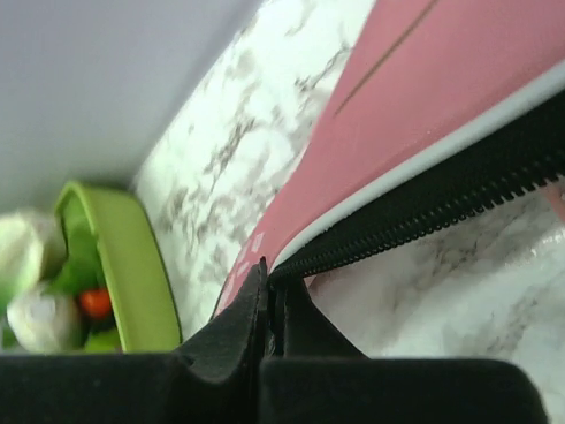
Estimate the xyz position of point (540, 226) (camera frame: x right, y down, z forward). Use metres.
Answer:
(0.129, 0.007, 0.221)

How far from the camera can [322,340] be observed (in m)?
0.084

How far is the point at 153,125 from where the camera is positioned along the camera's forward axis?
504 mm

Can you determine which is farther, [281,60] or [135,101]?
[135,101]

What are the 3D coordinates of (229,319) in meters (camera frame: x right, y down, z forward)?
(-0.011, 0.023, 0.096)

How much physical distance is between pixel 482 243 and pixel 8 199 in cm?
53.5

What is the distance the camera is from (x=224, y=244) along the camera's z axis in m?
0.453

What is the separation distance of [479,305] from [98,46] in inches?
13.26

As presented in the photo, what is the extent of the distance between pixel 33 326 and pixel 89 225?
4.89 inches

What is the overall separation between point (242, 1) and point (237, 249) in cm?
21.8

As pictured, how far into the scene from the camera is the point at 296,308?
103 mm

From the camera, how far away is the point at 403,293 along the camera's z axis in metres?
0.292

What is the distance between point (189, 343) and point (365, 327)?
0.257m

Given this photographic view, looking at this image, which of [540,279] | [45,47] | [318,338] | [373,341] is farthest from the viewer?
[45,47]

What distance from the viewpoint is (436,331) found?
277 mm

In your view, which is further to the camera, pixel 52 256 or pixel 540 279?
pixel 52 256

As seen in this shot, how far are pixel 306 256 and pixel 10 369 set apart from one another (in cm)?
9.4

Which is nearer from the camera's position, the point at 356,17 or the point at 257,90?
the point at 356,17

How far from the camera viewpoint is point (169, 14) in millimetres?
357

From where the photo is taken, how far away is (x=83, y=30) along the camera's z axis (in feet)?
1.117

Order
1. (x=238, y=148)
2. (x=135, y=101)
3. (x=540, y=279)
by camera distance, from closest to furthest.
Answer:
(x=540, y=279) < (x=238, y=148) < (x=135, y=101)

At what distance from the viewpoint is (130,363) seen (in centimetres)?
3.4

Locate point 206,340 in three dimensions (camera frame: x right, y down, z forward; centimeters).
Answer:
(-1.4, 2.4, 8.5)
